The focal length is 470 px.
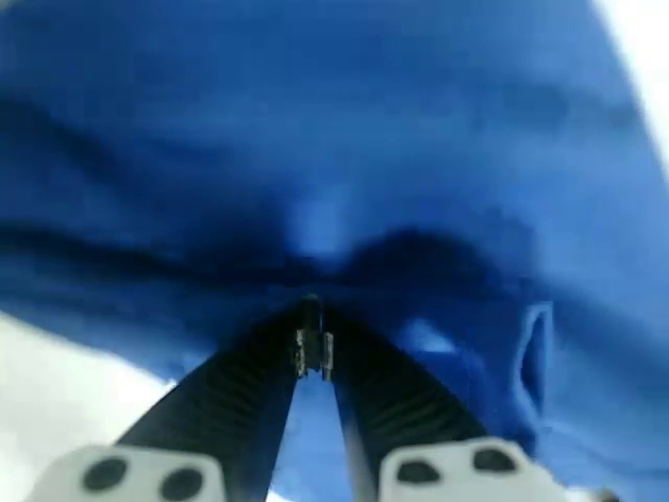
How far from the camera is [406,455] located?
0.248 ft

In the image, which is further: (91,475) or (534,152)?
(534,152)

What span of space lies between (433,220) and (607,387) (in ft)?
0.261

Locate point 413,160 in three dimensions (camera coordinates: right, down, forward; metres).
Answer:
(0.020, -0.020, 0.114)

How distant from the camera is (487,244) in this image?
0.124 m

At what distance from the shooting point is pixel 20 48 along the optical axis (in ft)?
0.356

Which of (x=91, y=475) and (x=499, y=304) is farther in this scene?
(x=499, y=304)

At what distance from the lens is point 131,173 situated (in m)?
0.123

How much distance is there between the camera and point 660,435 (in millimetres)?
152

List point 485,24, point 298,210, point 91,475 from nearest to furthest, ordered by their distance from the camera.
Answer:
point 91,475
point 485,24
point 298,210

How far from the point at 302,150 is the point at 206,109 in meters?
0.024

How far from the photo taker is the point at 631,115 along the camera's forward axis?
103 mm

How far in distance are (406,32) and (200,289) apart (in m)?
0.087

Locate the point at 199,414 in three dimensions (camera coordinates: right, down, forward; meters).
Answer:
(-0.024, 0.031, 0.087)

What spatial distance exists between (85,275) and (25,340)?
49 mm

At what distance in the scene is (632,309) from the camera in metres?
0.129

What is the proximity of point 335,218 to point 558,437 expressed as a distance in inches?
4.20

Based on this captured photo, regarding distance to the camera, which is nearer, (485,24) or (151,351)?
(485,24)

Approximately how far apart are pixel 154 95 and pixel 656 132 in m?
0.114

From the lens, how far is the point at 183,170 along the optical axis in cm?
12.2

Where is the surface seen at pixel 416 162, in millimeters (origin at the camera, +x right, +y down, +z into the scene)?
(21, -19, 114)

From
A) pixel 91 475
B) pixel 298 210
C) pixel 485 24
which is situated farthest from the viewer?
pixel 298 210

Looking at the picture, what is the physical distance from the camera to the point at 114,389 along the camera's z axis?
170 mm
